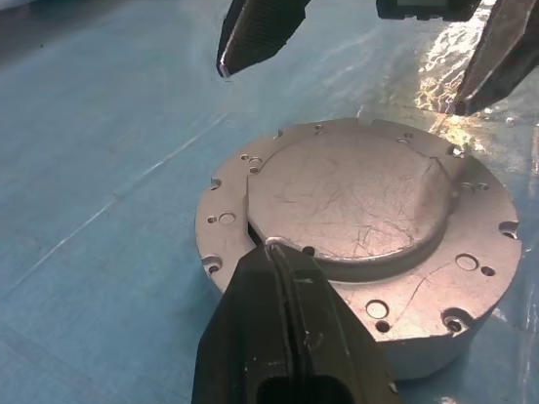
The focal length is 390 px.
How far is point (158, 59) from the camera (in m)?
0.317
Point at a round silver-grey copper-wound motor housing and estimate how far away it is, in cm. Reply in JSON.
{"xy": [407, 223], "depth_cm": 10.4}
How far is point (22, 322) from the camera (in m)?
0.148
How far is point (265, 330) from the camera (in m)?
0.065
